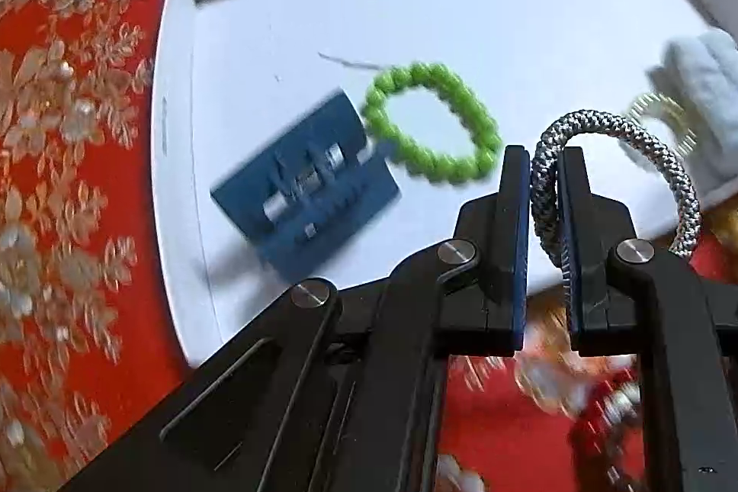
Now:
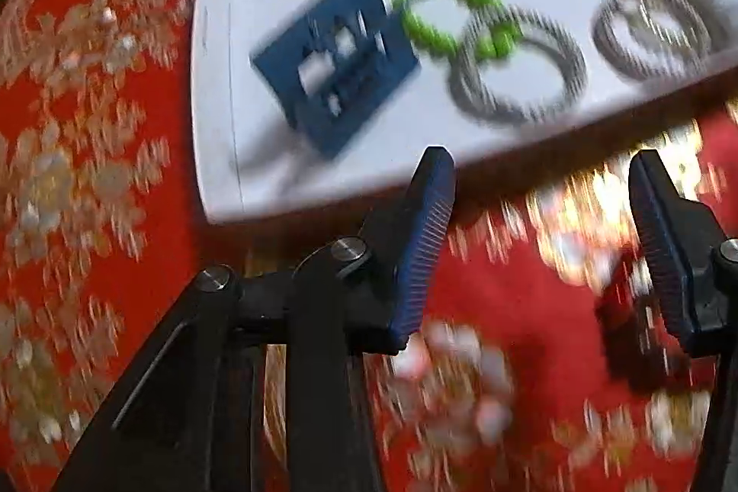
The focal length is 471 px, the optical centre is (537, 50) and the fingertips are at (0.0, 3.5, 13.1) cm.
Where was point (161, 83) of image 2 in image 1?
[121, 166]
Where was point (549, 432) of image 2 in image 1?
out of view
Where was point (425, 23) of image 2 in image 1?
[403, 133]
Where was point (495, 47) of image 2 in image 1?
[476, 165]
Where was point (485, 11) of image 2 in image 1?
[467, 118]
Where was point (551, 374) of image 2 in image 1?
out of view
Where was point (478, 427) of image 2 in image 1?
out of view
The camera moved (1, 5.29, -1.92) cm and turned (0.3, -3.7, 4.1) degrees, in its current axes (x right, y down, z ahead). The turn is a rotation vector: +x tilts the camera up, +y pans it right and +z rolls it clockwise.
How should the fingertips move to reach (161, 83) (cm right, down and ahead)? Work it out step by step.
In image 1: (121, 166)
Lens distortion: too large to triangulate
Estimated depth ≈ 18.4 cm
Right of the camera ≈ -19.3 cm
Down from the camera ≈ 1.7 cm
From the fingertips = (right, down, depth) − fingertips = (-19.3, 1.7, 18.4) − (0.0, 3.5, 13.1) = (-19.3, -1.8, 5.3) cm
Between the fingers? no
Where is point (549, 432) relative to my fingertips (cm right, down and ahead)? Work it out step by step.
In image 1: out of view, so can't triangulate
Estimated depth ≈ 11.9 cm
Right of the camera ≈ 0.4 cm
Down from the camera ≈ 12.7 cm
From the fingertips = (right, down, depth) − fingertips = (0.4, 12.7, 11.9) − (0.0, 3.5, 13.1) = (0.4, 9.2, -1.2) cm
Between the fingers? no
